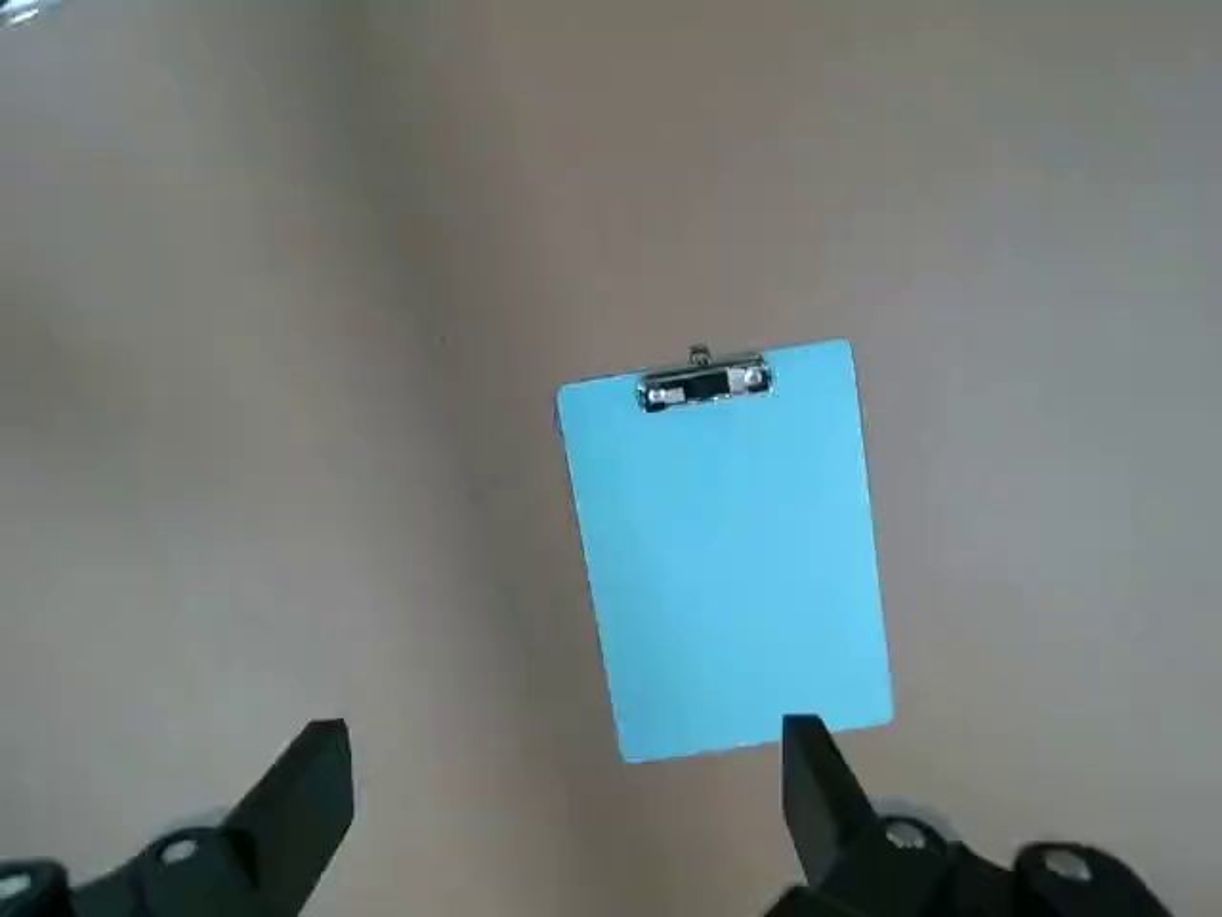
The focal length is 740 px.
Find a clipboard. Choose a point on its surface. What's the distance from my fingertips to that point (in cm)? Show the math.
Where the fingertips would meet: pixel (573, 721), depth: about 15.6 cm
Clipboard: pixel (718, 478), depth: about 56.0 cm
Forward = object depth - fingertip depth = 56.0 - 15.6 = 40.4 cm
Right of the fingertips: about 8.8 cm
Down from the fingertips: about -4.2 cm
Distance = sqrt(forward^2 + right^2 + down^2) = sqrt(40.4^2 + 8.8^2 + (-4.2)^2) = 41.6 cm
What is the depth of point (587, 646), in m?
0.579
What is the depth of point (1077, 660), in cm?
57.8
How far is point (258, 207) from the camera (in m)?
0.528
